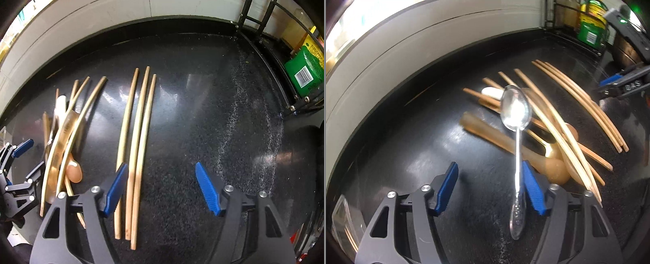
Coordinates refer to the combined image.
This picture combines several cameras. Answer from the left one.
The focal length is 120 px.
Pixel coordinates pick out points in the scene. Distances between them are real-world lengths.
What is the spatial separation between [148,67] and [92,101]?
0.10 m

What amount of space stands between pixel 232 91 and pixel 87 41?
0.943ft

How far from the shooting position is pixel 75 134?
14.0 cm

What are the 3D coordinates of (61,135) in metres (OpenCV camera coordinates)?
(-0.139, 0.004, 0.129)

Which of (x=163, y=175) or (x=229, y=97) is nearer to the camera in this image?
(x=163, y=175)

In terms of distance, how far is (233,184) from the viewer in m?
0.13

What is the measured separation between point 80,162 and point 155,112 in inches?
4.79

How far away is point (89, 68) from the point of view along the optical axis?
0.597 ft

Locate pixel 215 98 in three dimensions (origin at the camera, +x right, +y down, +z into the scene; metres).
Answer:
(0.073, -0.047, 0.155)

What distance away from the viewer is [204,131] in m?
0.14

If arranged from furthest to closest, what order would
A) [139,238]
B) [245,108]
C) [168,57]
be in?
1. [168,57]
2. [245,108]
3. [139,238]

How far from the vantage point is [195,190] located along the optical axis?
0.416ft

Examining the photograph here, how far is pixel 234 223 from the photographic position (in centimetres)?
4.1

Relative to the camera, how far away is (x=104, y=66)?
180 millimetres

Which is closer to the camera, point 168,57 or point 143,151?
point 143,151

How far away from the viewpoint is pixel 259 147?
135 millimetres

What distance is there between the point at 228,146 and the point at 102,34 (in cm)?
29.3
